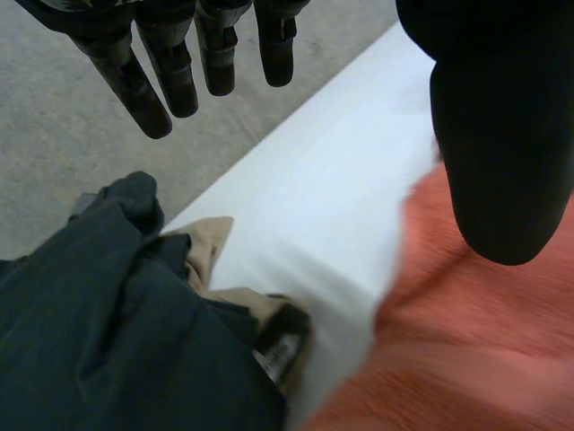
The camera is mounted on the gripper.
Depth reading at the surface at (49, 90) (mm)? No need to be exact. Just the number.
515
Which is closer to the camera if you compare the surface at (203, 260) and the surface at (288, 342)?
surface at (288, 342)
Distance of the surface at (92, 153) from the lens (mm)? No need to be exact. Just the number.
565
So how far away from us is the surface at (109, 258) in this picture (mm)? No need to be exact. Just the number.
247
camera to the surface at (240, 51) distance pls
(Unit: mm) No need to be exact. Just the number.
632
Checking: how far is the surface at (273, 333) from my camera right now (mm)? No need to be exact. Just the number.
267
